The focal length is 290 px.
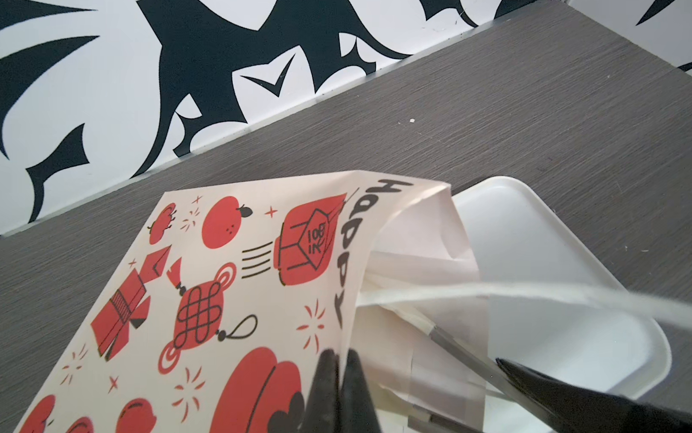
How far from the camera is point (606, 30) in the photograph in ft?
1.61

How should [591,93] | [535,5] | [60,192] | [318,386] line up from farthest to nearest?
[535,5] → [591,93] → [60,192] → [318,386]

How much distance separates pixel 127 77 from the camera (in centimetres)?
33.1

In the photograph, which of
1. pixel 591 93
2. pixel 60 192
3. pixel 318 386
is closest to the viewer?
pixel 318 386

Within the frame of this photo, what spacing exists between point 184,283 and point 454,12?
0.57 m

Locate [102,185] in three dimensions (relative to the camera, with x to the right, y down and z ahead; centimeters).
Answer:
(-36.7, -4.4, 41.4)

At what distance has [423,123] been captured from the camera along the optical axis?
0.42 metres

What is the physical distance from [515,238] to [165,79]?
0.46 m

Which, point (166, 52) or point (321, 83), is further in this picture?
point (321, 83)

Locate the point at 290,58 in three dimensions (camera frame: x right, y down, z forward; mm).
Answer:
(-82, -219, 412)

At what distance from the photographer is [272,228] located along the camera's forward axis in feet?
0.57

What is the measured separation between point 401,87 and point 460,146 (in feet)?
0.45

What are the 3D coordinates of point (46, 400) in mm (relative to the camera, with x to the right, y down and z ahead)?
(-196, 111, 183)

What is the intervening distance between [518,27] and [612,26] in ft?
0.64

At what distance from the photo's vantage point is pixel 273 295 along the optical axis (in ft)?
0.47

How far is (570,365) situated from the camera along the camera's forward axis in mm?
275

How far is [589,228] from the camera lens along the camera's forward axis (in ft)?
1.10

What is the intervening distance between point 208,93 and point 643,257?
55.5cm

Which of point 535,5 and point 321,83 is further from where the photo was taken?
point 535,5

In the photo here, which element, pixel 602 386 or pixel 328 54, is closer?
pixel 602 386

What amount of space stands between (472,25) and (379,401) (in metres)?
0.61

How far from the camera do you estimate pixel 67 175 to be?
37.9 cm

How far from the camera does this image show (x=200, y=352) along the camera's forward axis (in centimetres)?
14.5
